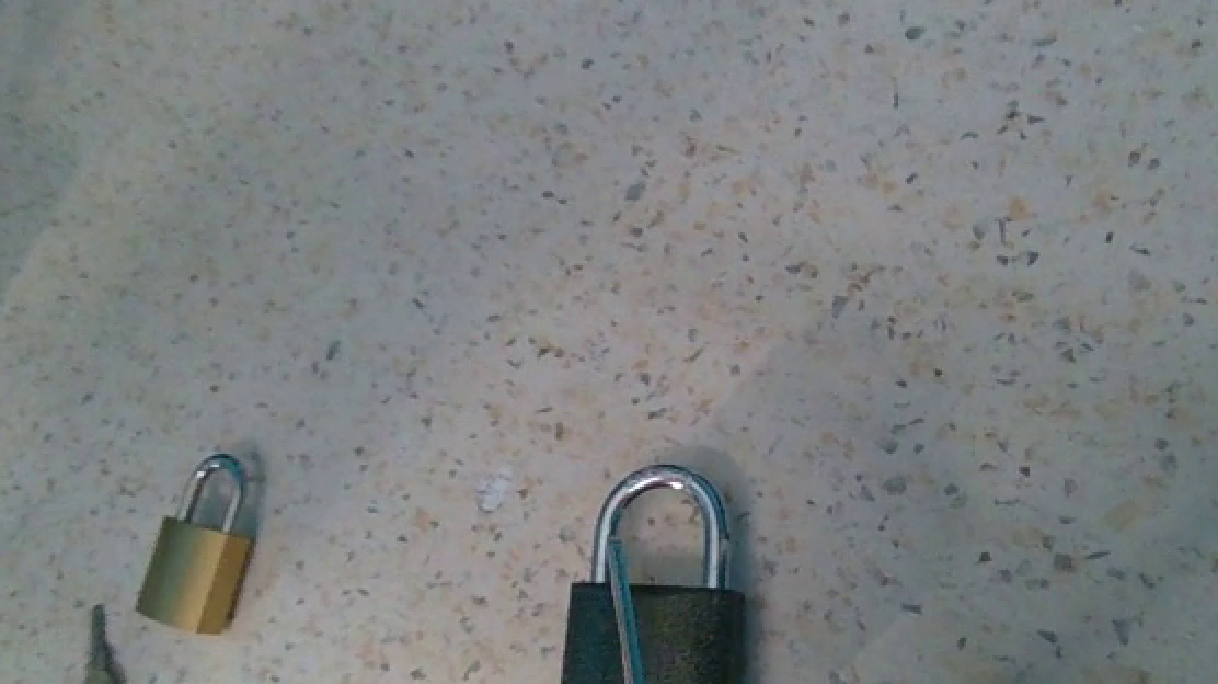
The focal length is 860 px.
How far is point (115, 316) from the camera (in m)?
0.254
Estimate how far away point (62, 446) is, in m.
0.250
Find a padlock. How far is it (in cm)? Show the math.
Position in the image: (198, 566)
Endpoints: (178, 628), (232, 456)
Size in pixels = √((232 - 178)² + (628 - 456)²) = 180 px
Physical size ≈ 4.2 cm
Distance = focal length × physical size / size in pixels = 860 × 4.2 / 180 = 20.1 cm
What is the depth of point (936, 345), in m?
0.150
